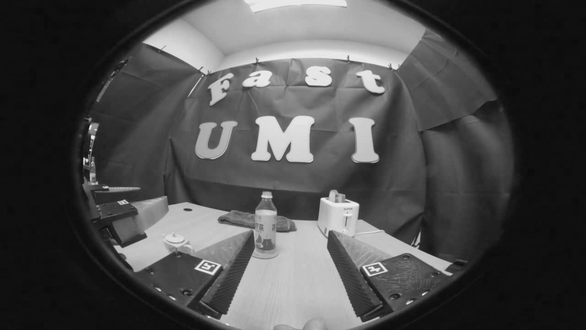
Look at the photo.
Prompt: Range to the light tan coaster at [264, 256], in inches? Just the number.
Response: 13.3

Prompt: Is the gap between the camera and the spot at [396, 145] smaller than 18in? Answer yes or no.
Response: no

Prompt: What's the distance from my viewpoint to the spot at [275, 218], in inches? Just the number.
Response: 14.9

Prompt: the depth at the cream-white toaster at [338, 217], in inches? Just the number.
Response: 19.6

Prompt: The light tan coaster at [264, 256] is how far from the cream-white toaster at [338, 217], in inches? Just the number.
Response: 12.0

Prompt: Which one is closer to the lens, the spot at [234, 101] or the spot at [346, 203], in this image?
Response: spot at [346, 203]

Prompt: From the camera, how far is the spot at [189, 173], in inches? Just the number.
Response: 33.8

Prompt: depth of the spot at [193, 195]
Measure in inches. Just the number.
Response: 33.0

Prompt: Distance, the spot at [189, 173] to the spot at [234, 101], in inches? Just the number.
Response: 27.2

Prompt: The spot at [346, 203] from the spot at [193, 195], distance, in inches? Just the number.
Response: 38.3

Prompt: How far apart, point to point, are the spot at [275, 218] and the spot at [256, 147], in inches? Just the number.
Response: 22.4

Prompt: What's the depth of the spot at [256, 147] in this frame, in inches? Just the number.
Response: 32.6

